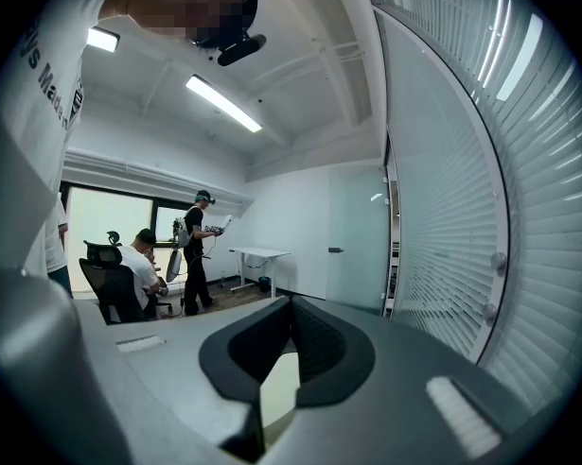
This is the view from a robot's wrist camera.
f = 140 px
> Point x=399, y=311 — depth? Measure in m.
About 0.809 m.
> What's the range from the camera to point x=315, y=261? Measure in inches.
About 91.0 in.
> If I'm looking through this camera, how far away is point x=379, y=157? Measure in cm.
About 187.8 cm.
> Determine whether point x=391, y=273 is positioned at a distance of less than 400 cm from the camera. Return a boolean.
True
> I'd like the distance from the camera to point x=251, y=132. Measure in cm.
About 251.4 cm.
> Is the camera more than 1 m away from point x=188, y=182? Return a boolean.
True
